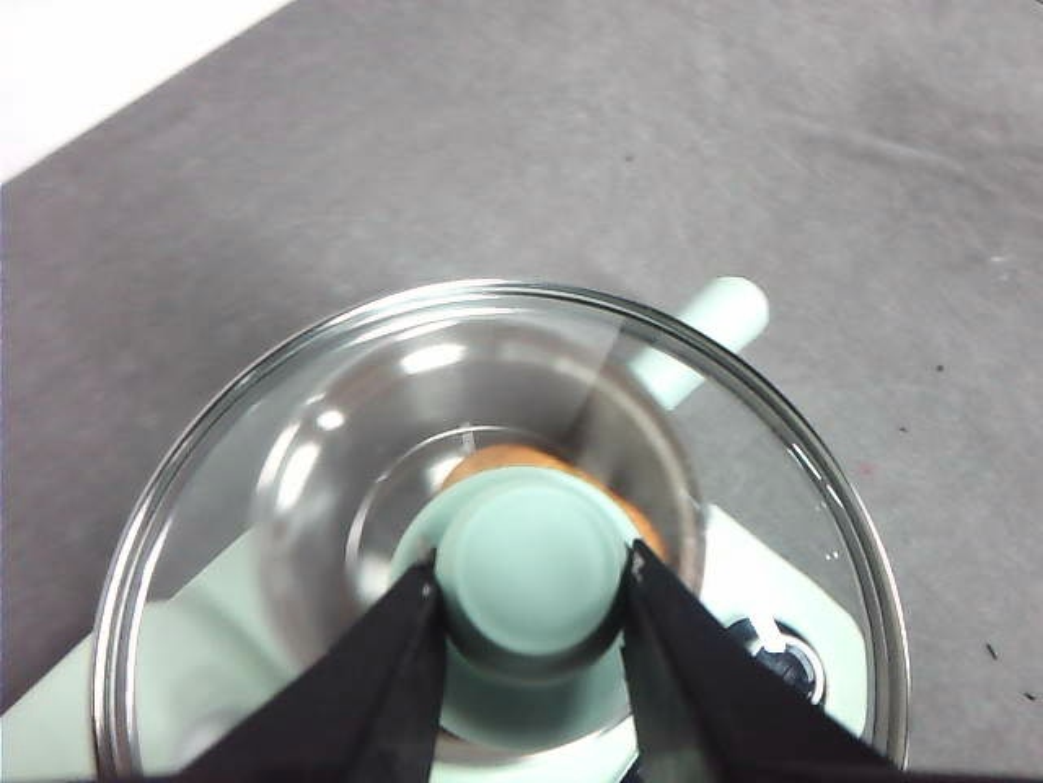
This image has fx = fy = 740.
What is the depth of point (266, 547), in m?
0.172
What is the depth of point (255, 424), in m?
0.169
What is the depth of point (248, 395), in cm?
16.6
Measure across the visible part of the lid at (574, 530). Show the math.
True span: about 15.7 cm
Endpoints: (127, 530), (872, 530)
Span in pixels = 872 - 127 = 745 px
